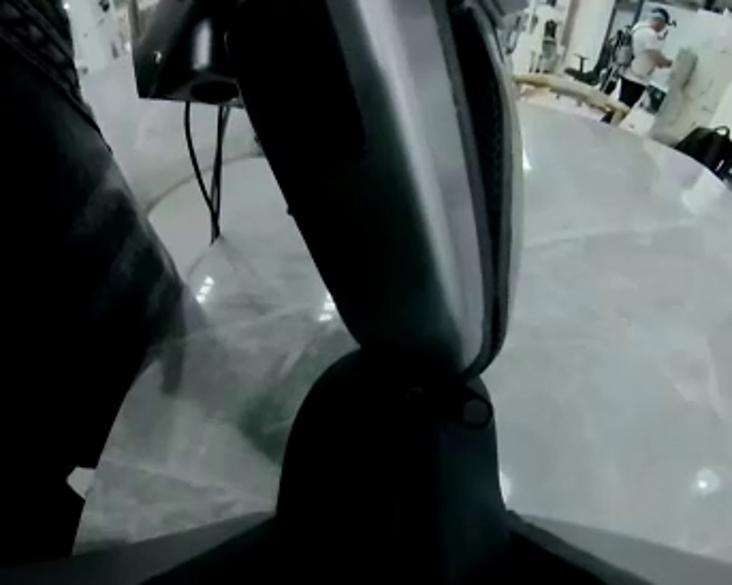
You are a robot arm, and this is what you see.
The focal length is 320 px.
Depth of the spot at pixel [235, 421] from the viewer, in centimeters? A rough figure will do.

13 centimeters or so.

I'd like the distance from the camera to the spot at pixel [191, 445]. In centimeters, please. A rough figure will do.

It's 13 centimeters away.

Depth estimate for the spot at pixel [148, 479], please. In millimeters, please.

The depth is 114 millimeters.

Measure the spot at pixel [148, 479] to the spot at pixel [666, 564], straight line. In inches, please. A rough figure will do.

The distance is about 10 inches.

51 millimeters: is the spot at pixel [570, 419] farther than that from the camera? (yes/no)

Yes

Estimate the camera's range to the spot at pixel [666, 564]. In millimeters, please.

Looks like 78 millimeters.

